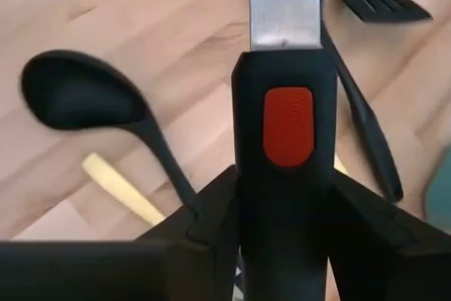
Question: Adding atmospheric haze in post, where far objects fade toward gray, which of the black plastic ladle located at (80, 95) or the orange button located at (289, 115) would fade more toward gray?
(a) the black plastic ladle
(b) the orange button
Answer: a

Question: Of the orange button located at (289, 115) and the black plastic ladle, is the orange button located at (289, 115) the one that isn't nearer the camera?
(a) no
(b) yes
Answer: a

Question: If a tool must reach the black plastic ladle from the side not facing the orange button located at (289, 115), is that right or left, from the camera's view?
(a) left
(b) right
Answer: a

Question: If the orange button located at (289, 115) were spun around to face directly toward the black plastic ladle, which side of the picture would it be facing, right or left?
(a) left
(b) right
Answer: a

